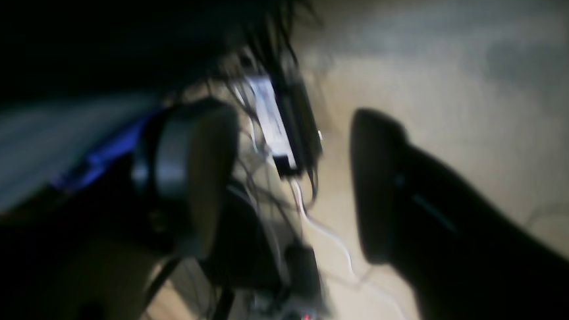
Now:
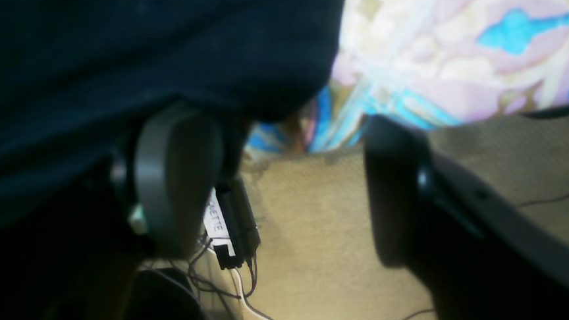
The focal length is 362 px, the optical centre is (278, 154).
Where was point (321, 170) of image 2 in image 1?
[397, 72]
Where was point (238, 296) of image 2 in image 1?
[297, 209]
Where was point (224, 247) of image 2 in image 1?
[284, 158]
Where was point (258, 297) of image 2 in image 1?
[318, 210]
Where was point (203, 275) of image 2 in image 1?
[261, 186]
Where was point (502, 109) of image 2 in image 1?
out of view
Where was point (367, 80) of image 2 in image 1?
out of view
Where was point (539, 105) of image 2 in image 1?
out of view
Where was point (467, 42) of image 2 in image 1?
out of view
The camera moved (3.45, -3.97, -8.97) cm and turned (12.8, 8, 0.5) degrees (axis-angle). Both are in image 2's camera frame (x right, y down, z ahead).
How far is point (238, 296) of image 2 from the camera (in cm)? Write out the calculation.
Same point in image 1: (297, 209)
Lens distortion: small
Corrected for the turn = (297, 209) rotated by (-12.8, -8, -0.5) degrees = (247, 297)
Disparity in x = 247 − 238 = 9 px, too small to triangulate
Depth ≈ 104.9 cm
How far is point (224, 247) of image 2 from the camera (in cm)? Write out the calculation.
Same point in image 1: (284, 158)
Lens distortion: small
Corrected for the turn = (284, 158) rotated by (-12.8, -8, -0.5) degrees = (233, 241)
Disparity in x = 233 − 224 = 9 px, too small to triangulate
Depth ≈ 94.6 cm
